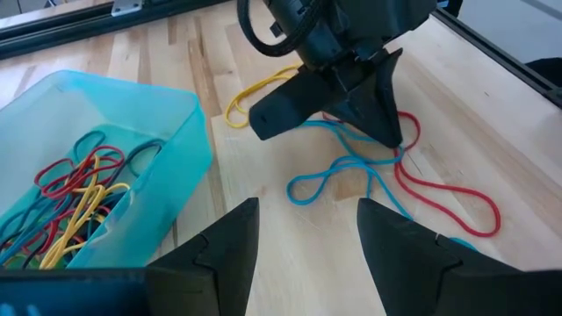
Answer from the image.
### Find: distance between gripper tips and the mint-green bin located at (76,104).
That's about 0.316 m.

